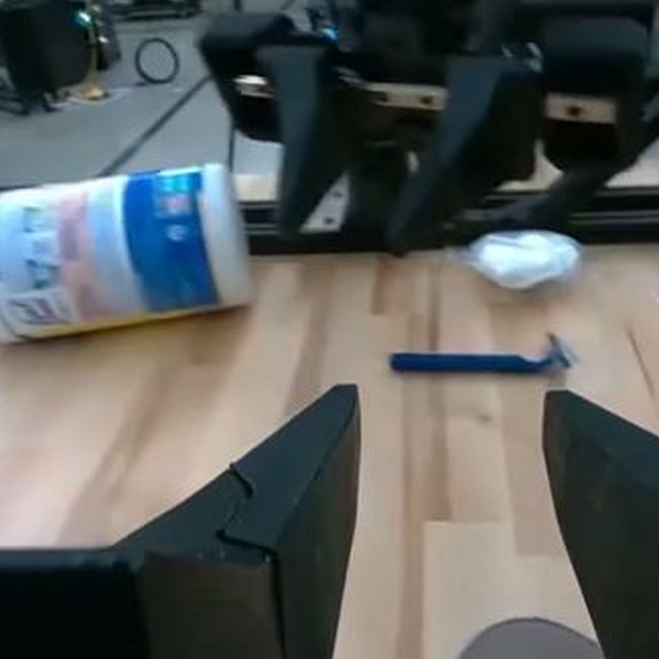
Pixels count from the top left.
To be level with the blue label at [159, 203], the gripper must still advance 33.8 cm.
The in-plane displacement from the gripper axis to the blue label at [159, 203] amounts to 16.8 cm to the left and 3.4 cm down.
